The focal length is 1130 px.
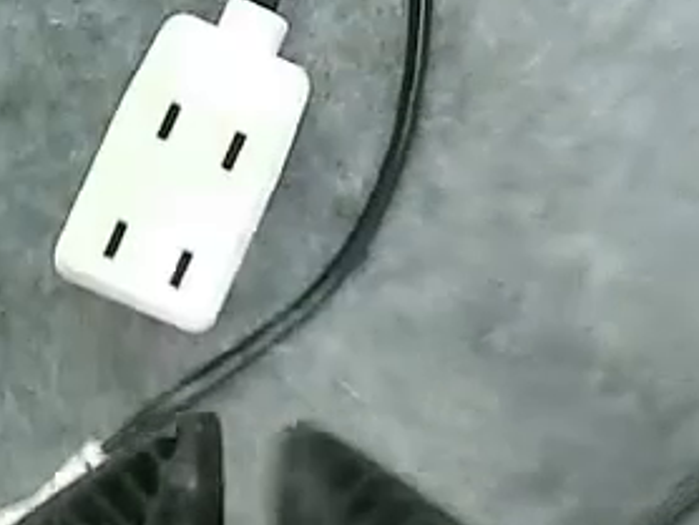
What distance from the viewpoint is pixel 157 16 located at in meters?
0.208

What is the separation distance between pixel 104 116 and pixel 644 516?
128 millimetres

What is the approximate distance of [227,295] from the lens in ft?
0.695

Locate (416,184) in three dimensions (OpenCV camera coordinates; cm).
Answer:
(1.2, -1.5, 21.3)

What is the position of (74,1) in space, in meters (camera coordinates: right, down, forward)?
(-0.050, -0.048, 0.207)

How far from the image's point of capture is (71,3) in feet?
0.679

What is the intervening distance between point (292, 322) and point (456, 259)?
33 mm

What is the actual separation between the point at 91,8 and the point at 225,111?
3.6 centimetres

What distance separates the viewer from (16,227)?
0.208m

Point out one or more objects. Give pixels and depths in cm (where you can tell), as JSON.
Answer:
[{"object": "white plug", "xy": [13, 518]}, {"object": "white two-socket outlet block", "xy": [184, 172], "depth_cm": 19.3}]

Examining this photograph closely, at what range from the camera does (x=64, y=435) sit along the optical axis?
209 mm

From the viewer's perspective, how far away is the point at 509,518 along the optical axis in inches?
8.64

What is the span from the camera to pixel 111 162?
7.57 inches

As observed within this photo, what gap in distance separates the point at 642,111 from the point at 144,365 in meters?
0.103

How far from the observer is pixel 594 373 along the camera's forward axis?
0.218m
